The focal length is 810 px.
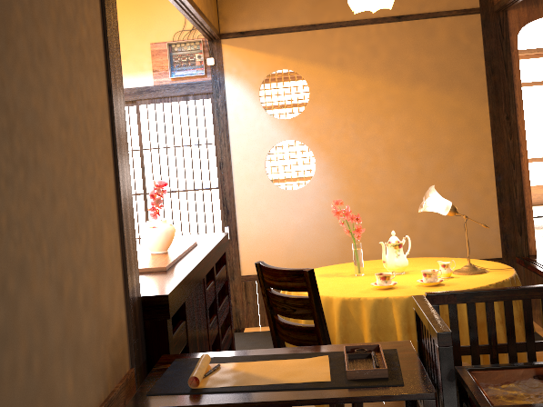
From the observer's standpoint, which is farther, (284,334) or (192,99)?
(192,99)

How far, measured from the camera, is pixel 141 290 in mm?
3187

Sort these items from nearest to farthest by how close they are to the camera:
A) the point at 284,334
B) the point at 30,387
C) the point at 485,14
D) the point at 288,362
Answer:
1. the point at 30,387
2. the point at 288,362
3. the point at 284,334
4. the point at 485,14

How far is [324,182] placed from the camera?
6.76 meters

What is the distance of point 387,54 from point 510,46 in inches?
39.1

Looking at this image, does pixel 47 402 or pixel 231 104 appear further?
pixel 231 104

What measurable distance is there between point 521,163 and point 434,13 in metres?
1.42

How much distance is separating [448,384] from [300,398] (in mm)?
410

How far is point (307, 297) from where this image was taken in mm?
3542

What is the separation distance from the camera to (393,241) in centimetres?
476

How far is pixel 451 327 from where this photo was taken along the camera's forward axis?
9.35 feet

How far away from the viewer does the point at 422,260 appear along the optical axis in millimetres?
5237

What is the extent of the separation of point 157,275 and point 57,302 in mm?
1422

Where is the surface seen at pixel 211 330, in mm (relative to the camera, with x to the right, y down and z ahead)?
(-315, 659, 4254)

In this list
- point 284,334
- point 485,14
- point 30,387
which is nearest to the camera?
point 30,387

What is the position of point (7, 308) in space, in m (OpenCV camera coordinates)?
(-0.58, 0.23, 1.78)

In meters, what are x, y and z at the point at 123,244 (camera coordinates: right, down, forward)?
(-0.52, 0.15, 2.85)

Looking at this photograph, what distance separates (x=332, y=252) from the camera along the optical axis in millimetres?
6798

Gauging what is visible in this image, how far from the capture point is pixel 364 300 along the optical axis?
13.6 ft

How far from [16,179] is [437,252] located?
17.3ft

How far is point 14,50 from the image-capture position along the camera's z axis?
1.91 m

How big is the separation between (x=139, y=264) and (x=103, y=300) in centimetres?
124

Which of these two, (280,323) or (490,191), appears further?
(490,191)
